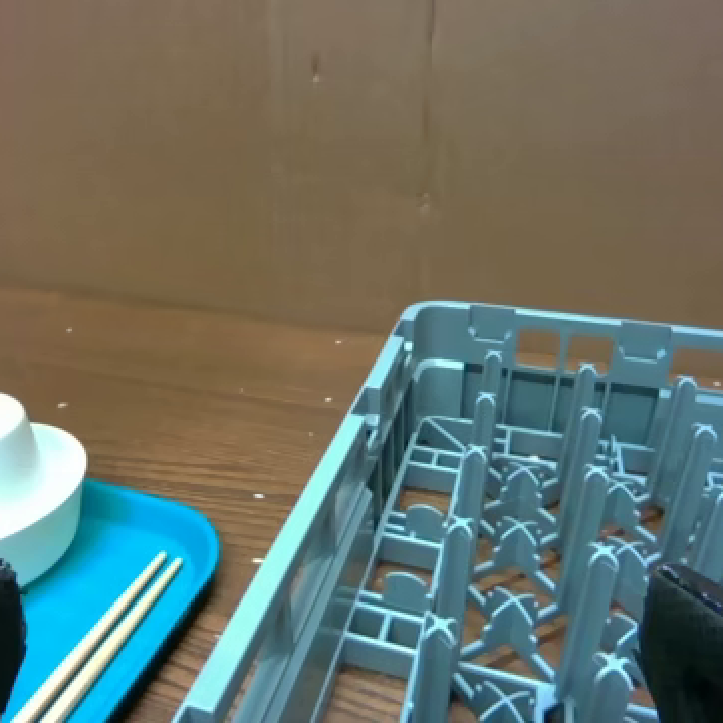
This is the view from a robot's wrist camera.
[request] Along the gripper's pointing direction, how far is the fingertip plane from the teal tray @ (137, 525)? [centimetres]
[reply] 23.8 centimeters
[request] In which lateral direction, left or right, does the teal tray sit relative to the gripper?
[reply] Left
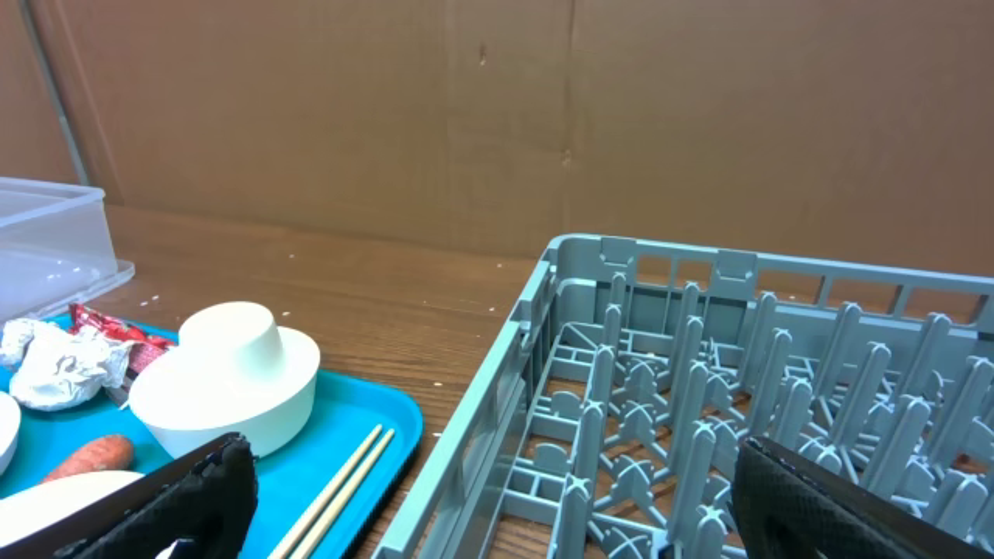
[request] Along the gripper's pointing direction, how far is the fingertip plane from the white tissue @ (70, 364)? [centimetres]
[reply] 23.5 centimeters
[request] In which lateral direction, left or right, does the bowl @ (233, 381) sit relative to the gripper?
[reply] Left
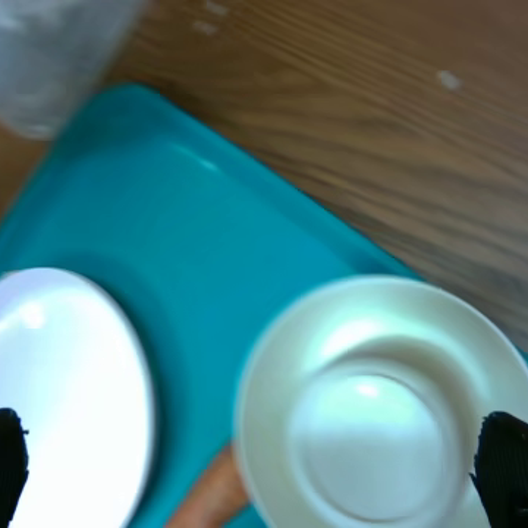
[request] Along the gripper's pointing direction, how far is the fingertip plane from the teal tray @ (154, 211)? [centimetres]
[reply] 21.8 centimeters
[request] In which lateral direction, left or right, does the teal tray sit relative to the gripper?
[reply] Left
